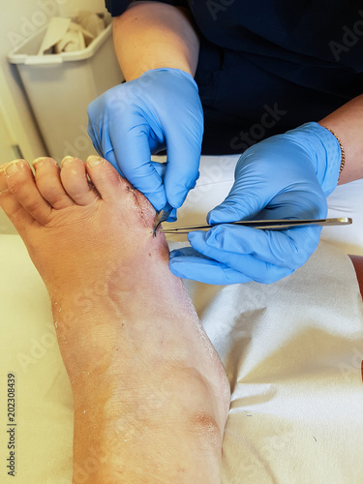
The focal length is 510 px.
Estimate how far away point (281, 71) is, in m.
0.477
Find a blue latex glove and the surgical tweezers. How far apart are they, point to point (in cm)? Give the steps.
Blue latex glove: at (266, 196), depth ≈ 38.3 cm
Surgical tweezers: at (266, 225), depth ≈ 34.7 cm
Offset across the image ≈ 2.3 cm
Depth offset = 38.3 − 34.7 = 3.6 cm
Total distance = √(offset across the image² + depth offset²) = √(2.3² + 3.6²) = 4.3 cm
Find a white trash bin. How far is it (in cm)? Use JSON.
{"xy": [66, 89], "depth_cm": 68.5}
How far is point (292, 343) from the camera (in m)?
0.383
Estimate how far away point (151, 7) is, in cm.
50.3
